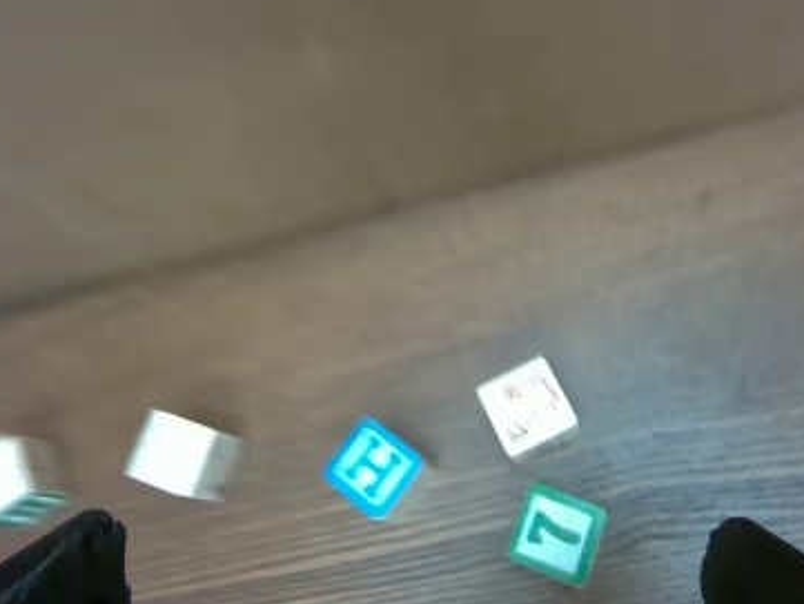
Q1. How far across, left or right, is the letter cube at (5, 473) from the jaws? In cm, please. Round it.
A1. Best guess: 20 cm to the left.

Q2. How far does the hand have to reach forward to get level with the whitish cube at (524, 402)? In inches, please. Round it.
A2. 7 in from the fingertips.

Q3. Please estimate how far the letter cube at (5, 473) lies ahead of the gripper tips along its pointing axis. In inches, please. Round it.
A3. Something like 8 in.

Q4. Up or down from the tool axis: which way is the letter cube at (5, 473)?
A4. To aim directly at the letter cube at (5, 473), the end effector must shift, in its own frame, down.

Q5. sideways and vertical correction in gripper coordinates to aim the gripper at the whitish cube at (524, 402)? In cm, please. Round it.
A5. Move 4 cm to the right and 9 cm down.

